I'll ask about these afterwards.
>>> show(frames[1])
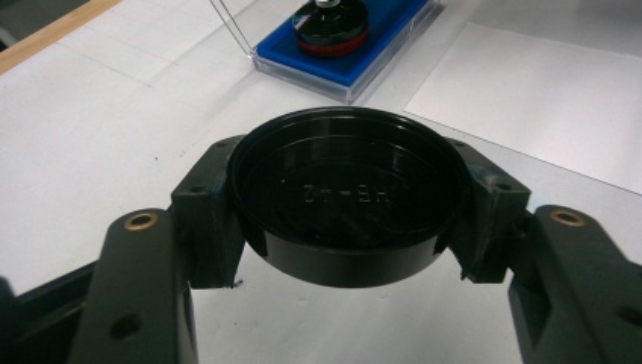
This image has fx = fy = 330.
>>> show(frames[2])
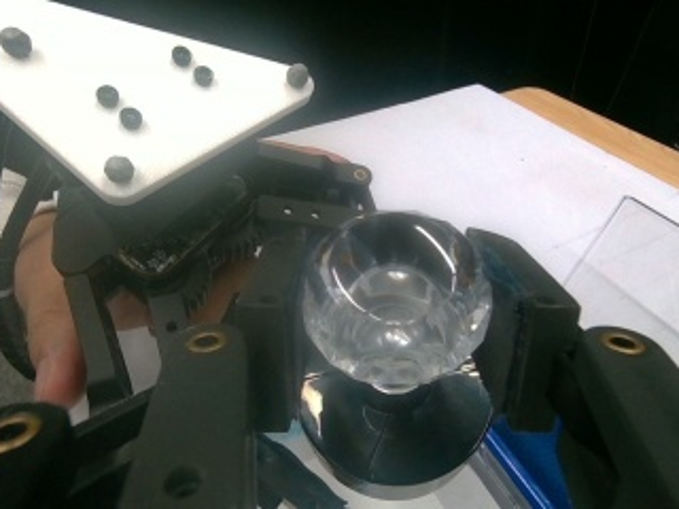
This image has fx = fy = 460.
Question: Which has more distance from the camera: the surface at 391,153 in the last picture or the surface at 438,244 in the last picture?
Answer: surface at 391,153 in the last picture

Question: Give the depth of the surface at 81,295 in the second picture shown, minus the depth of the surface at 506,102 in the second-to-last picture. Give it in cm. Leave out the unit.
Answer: -6.4

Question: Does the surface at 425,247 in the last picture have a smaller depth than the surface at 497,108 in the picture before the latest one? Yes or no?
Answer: yes

